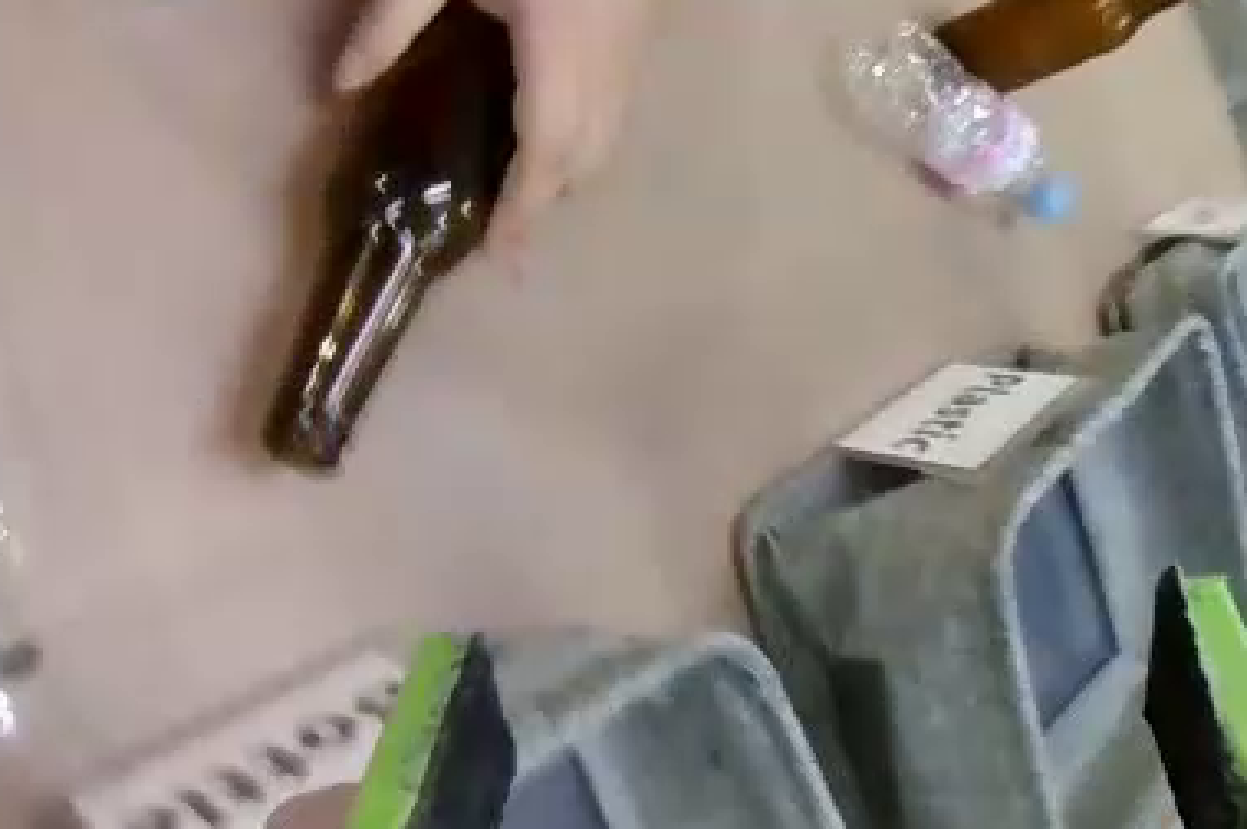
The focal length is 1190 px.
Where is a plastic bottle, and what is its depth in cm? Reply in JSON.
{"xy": [922, 106], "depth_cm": 61.5}
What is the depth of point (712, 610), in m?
0.46
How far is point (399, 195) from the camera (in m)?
0.36
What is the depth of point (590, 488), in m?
0.44
